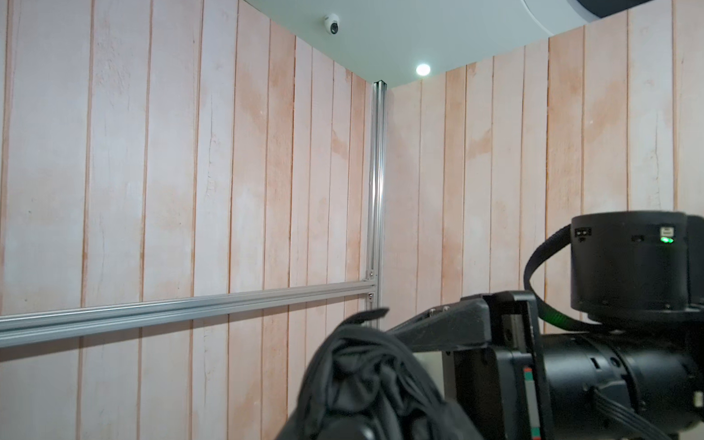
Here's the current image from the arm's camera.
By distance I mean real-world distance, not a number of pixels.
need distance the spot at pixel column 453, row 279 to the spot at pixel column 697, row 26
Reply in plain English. Measured in 3D, the distance from the spot at pixel column 453, row 279 to the spot at pixel column 697, row 26 is 629 mm.
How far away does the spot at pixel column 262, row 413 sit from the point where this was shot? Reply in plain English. The spot at pixel column 262, row 413 lies at roughly 596 mm from the camera.
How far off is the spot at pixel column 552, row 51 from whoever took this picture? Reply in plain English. The estimated depth of the spot at pixel column 552, row 51 from the camera is 658 mm.
